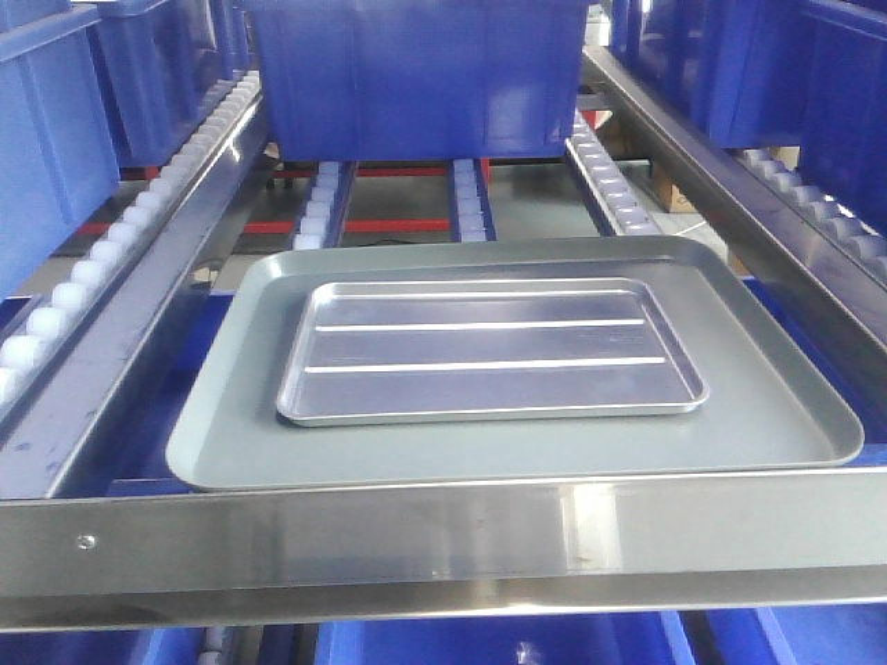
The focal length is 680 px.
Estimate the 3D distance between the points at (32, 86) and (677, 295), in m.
0.521
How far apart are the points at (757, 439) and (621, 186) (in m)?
0.387
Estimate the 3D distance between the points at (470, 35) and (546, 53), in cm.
8.0
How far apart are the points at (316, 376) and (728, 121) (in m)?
0.577
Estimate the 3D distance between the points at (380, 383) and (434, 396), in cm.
3.4
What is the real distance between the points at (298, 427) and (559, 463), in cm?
13.9
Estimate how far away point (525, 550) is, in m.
0.338
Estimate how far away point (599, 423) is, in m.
0.366
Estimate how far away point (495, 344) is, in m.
0.428
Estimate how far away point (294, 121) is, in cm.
73.0
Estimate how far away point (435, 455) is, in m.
0.350
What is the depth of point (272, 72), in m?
0.706
